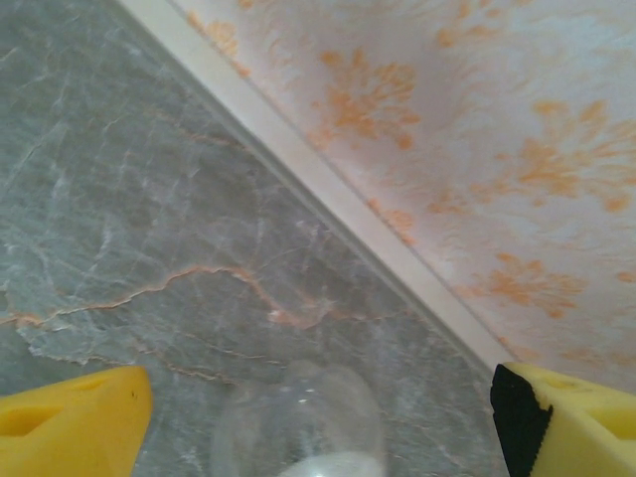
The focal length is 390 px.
the wallpapered wall at (477, 129) distance from point (431, 177): 0.04 m
d(point (219, 422), point (141, 94)): 0.15 m
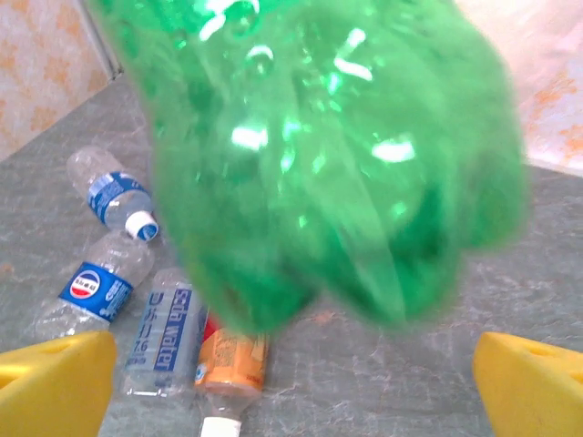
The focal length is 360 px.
point (76, 48) distance from point (504, 277): 0.81 m
d(point (59, 58), point (119, 211)): 0.44 m
